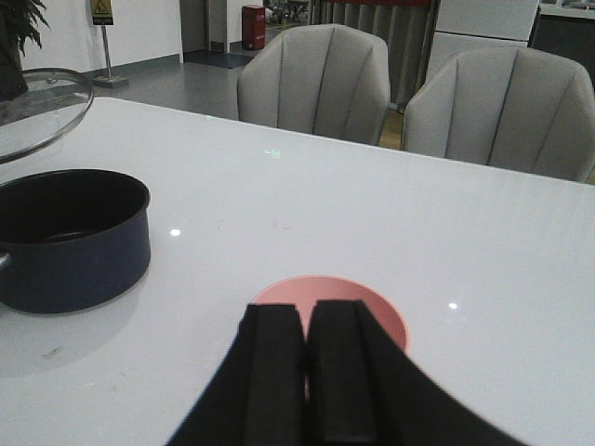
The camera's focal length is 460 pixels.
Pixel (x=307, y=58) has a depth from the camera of 1430 mm.
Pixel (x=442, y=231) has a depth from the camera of 640 mm.
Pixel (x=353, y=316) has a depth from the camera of 105 mm.
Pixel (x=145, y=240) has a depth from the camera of 493 mm.
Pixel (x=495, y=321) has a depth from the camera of 479 mm.
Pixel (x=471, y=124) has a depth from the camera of 1270 mm.
